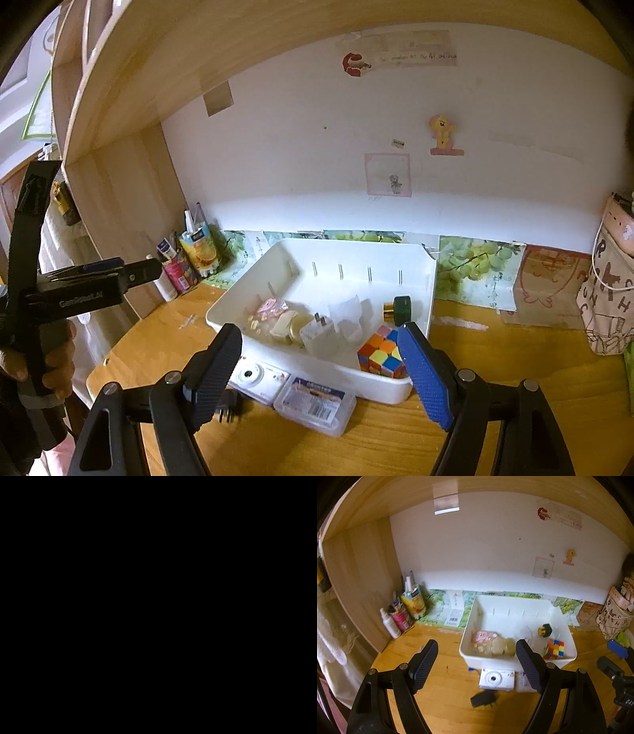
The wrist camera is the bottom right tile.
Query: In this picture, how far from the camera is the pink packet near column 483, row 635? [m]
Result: It's 0.370 m away.
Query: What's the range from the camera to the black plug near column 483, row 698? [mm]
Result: 232 mm, roughly.
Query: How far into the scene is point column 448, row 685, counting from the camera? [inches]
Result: Depth: 11.1 in.
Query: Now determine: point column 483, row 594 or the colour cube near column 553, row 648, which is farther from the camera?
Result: Point column 483, row 594 is more distant.
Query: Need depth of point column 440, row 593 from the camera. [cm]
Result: Somewhere near 48.8 cm.
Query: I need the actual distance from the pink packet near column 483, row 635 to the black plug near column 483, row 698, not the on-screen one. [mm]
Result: About 189 mm.
